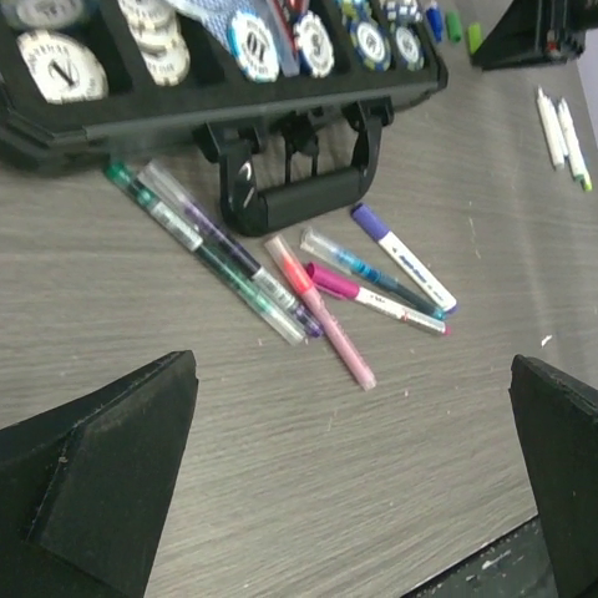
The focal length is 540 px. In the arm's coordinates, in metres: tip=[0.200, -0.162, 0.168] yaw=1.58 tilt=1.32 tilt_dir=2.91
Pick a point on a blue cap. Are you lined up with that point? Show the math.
Blue cap: pixel (363, 214)
Spot straight below the gripper: (130, 422)
Offset right in the image ≈ 0.139 m
Offset up in the image ≈ 0.161 m
Image right, in the arm's axes = (cos(yaw), sin(yaw)) = (cos(1.58), sin(1.58)) = (-0.009, 1.000)
Image up, in the arm's axes = (-sin(yaw), cos(yaw)) = (-1.000, -0.009)
Move = offset right × image right + offset up × image up = 0.139 × (-0.009, 1.000) + 0.161 × (-1.000, -0.009) = (-0.162, 0.138) m
New position = tip + move = (0.200, -0.162) + (-0.162, 0.138) = (0.038, -0.024) m
Length of the move = √((-0.162)² + 0.138²) = 0.213 m
Lined up (within 0.02 m)? 0.213 ≥ 0.02, so no
